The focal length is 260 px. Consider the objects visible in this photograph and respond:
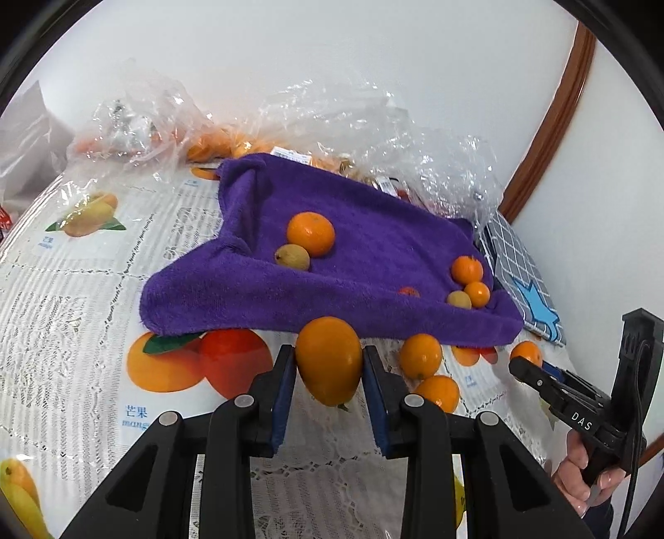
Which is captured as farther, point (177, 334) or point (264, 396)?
point (177, 334)

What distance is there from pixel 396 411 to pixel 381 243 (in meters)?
0.237

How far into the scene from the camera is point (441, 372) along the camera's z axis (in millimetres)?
188

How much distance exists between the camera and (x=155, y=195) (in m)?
0.198

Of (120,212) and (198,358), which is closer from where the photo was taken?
(198,358)

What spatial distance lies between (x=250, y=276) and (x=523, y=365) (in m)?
0.232

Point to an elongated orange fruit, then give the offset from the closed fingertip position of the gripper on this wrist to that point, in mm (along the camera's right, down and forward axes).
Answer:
[329,360], offset (1, -4, -25)

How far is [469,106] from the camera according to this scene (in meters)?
0.397

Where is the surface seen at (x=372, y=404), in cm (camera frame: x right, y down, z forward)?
(1.6, 4.3, 8.6)

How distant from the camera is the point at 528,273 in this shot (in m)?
0.426

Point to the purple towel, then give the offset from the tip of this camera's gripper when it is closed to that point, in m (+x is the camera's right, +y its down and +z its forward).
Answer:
(374,248), offset (0.050, -0.077, 0.140)

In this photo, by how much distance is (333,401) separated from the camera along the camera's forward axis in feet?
0.358

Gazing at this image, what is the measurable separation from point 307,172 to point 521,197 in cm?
66.3

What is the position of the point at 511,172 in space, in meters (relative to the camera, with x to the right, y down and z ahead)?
(0.541, -0.339, 0.552)

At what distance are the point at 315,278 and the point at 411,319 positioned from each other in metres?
0.080

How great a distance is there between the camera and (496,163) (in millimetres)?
522

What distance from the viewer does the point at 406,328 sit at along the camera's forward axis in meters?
0.182

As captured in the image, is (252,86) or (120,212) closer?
(120,212)

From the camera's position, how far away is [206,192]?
23.5cm
